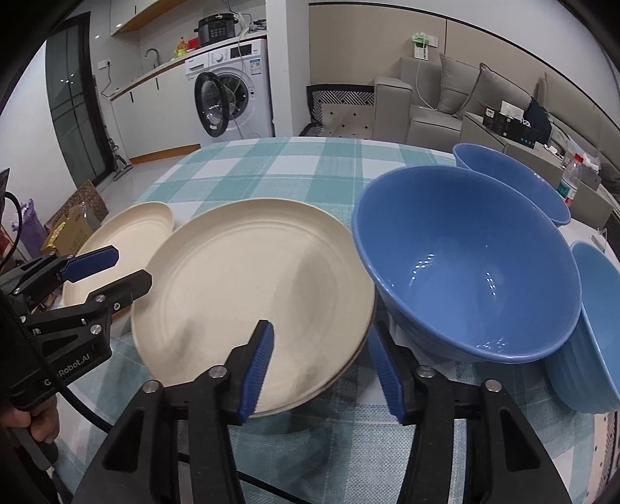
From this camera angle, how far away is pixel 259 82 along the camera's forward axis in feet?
3.643

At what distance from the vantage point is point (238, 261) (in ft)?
0.706

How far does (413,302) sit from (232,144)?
0.508 m

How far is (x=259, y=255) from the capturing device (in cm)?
21.9

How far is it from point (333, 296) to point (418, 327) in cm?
10.0

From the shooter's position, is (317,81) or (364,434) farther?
(317,81)

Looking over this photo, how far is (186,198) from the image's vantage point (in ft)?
1.039

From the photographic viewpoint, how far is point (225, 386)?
0.067m

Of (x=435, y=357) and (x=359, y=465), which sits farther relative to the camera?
(x=435, y=357)

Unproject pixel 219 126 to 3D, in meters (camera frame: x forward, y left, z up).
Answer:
(1.181, 0.626, 0.876)

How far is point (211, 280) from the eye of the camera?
0.660ft

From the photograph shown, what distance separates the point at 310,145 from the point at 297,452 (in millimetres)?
468

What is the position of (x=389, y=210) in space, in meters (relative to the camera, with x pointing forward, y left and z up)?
(0.166, -0.050, 0.042)

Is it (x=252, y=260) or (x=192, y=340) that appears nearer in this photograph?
(x=192, y=340)

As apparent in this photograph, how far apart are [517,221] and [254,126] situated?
163.5cm

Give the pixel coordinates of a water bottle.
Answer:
[571, 178]

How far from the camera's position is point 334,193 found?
0.301m

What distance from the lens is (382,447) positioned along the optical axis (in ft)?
0.384
